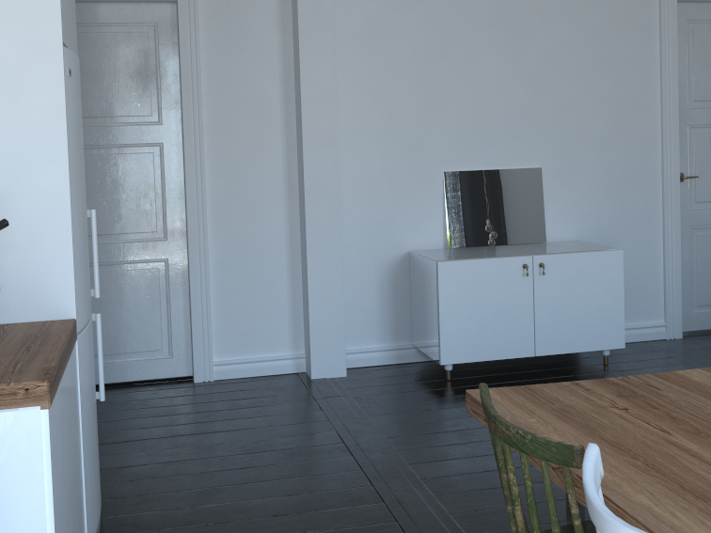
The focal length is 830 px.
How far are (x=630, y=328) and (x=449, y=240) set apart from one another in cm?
148

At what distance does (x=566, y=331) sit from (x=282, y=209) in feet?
6.22

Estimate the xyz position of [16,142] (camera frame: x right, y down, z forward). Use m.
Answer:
(-1.12, -0.41, 2.67)

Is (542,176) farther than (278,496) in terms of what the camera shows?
Yes

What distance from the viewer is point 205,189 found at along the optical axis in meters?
5.04

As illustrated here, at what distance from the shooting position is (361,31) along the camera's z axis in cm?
517

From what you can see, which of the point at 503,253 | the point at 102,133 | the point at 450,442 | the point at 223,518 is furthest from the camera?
the point at 503,253

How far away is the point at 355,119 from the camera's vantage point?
206 inches

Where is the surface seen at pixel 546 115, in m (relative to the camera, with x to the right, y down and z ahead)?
(1.28, -1.02, 5.55)

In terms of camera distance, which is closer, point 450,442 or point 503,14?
point 450,442

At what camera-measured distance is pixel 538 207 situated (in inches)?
220

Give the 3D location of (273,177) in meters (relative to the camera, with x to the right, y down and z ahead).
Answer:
(-0.52, -0.56, 5.15)

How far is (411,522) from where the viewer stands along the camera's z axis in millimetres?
3246

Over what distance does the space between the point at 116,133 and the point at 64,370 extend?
2848mm

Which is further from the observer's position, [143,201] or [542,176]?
[542,176]

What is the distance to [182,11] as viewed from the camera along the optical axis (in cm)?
486

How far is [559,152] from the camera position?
5607 mm

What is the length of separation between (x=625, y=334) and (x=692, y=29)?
7.17ft

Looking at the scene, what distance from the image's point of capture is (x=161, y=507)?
135 inches

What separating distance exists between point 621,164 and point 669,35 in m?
0.95

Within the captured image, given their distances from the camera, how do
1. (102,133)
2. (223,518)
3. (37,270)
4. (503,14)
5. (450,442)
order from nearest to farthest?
1. (37,270)
2. (223,518)
3. (450,442)
4. (102,133)
5. (503,14)

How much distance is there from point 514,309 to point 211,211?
1941 mm

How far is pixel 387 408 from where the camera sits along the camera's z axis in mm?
4602
